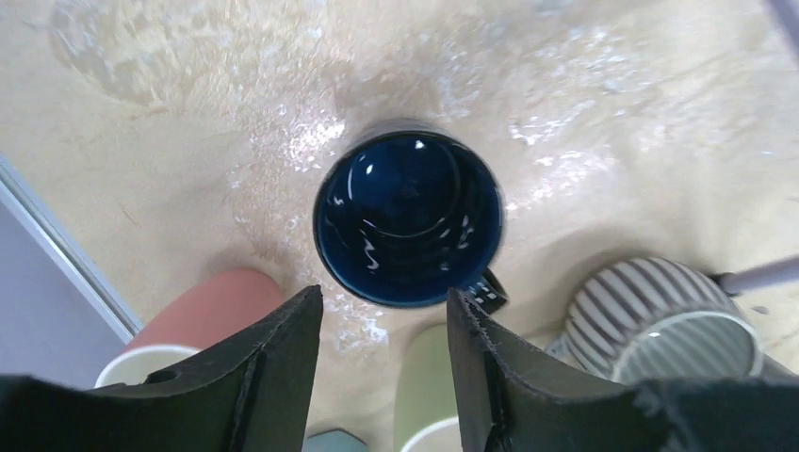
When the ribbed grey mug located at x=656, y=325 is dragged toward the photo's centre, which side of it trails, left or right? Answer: right
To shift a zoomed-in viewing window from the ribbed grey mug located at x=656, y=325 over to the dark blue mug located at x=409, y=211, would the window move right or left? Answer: left
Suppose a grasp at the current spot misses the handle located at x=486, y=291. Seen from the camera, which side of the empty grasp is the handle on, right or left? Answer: right
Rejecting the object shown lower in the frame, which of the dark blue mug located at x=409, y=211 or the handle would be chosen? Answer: the dark blue mug
